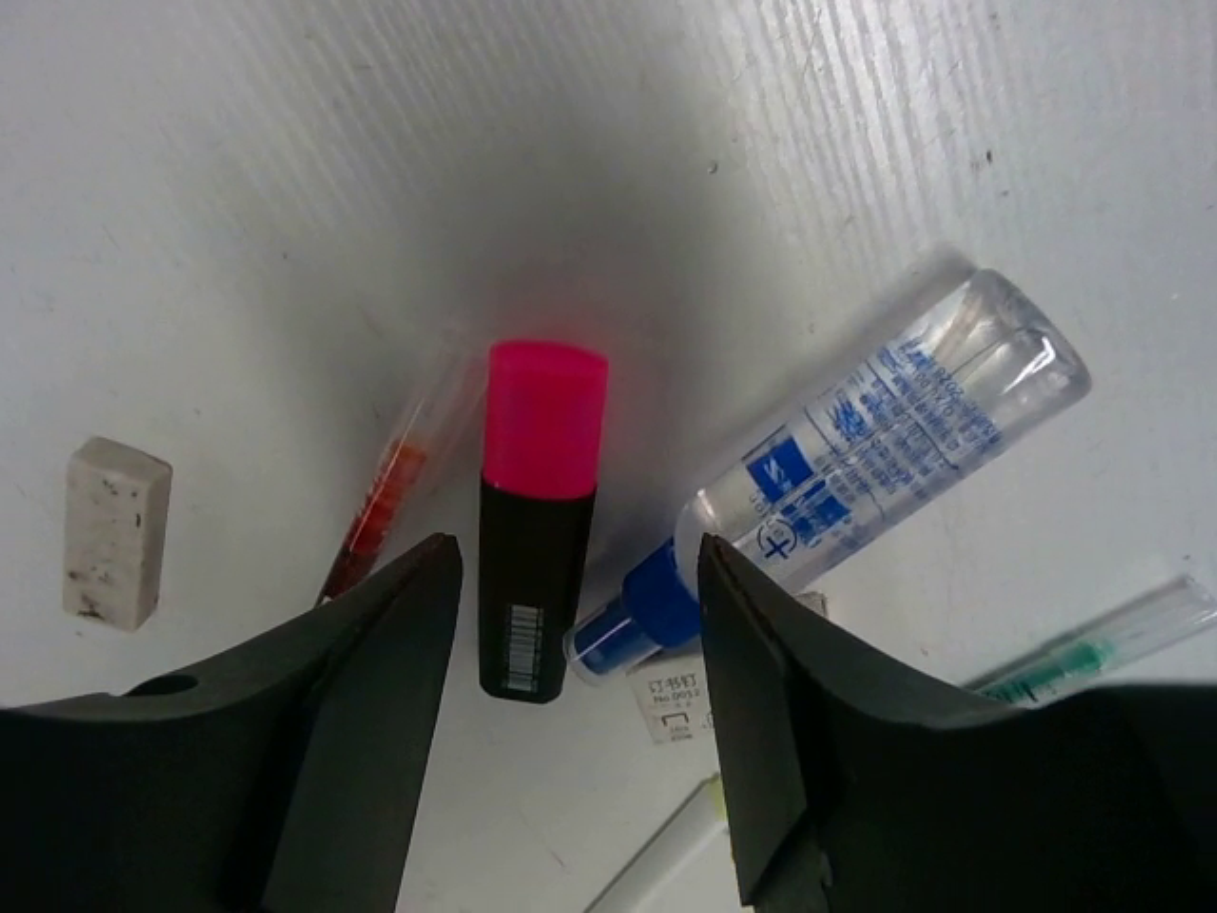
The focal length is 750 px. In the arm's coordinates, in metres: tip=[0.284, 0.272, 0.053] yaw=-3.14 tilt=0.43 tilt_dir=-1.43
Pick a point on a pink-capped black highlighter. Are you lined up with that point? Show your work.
Pink-capped black highlighter: at (546, 388)
Going straight down, the gripper lands at: (589, 490)
Offset right in the image ≈ -0.009 m
Offset up in the image ≈ 0.025 m
Image right, in the arm's axes = (cos(yaw), sin(yaw)) = (cos(-3.14), sin(-3.14)) = (-1.000, -0.002)
Image up, in the arm's axes = (-sin(yaw), cos(yaw)) = (0.002, -1.000)
Move = offset right * image right + offset up * image up = -0.009 * (-1.000, -0.002) + 0.025 * (0.002, -1.000) = (0.009, -0.025) m
New position = tip + move = (0.284, 0.272) + (0.009, -0.025) = (0.293, 0.247) m
Distance to move = sqrt(0.009^2 + (-0.025)^2) = 0.027 m
Lined up (within 0.02 m)? 0.027 >= 0.02, so no
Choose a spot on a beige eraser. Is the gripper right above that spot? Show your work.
Beige eraser: at (116, 484)
Going straight down, the gripper lands at: (589, 490)
Offset right in the image ≈ -0.119 m
Offset up in the image ≈ -0.006 m
Image right, in the arm's axes = (cos(yaw), sin(yaw)) = (cos(-3.14), sin(-3.14)) = (-1.000, -0.002)
Image up, in the arm's axes = (-sin(yaw), cos(yaw)) = (0.002, -1.000)
Move = offset right * image right + offset up * image up = -0.119 * (-1.000, -0.002) + (-0.006) * (0.002, -1.000) = (0.119, 0.006) m
New position = tip + move = (0.284, 0.272) + (0.119, 0.006) = (0.403, 0.278) m
Distance to move = sqrt(0.119^2 + 0.006^2) = 0.119 m
Lined up (within 0.02 m)? 0.119 >= 0.02, so no
